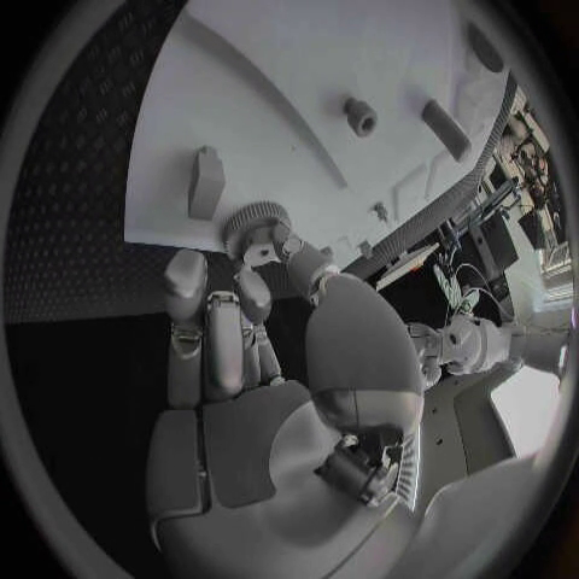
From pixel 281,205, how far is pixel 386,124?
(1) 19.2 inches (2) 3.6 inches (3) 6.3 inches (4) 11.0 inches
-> 2
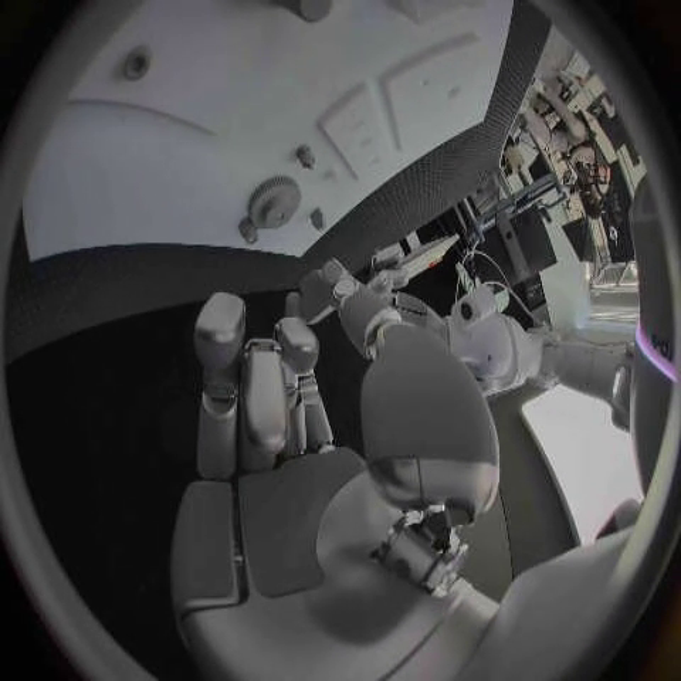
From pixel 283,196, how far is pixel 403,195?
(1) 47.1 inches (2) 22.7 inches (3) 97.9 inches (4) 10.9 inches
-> 4
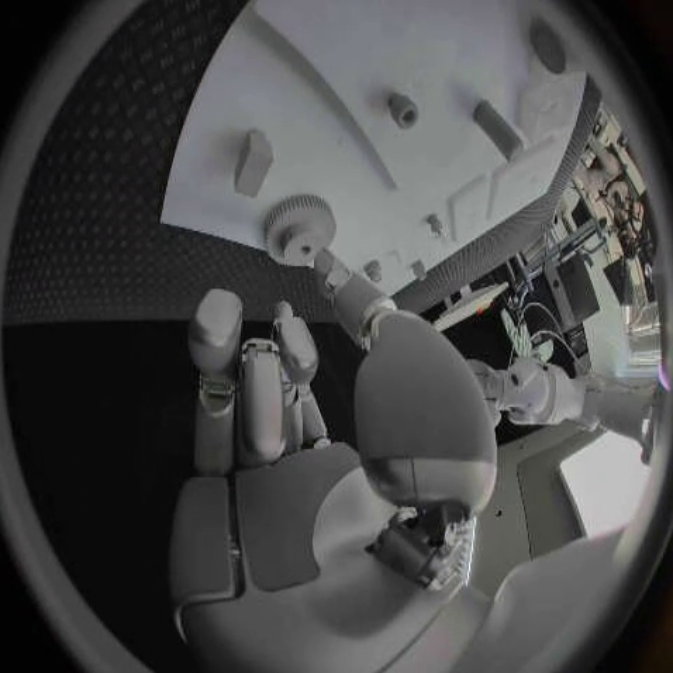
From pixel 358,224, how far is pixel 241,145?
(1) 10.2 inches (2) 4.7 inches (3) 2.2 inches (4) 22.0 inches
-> 2
